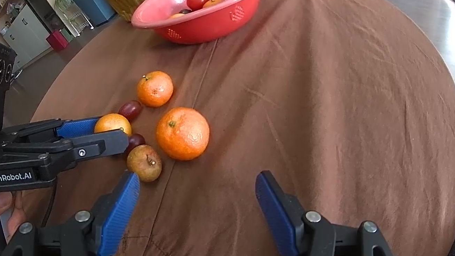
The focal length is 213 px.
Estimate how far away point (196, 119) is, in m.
0.15
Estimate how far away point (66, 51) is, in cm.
235.7
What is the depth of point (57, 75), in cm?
195.9
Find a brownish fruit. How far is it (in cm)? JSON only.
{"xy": [144, 162], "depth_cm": 15.1}
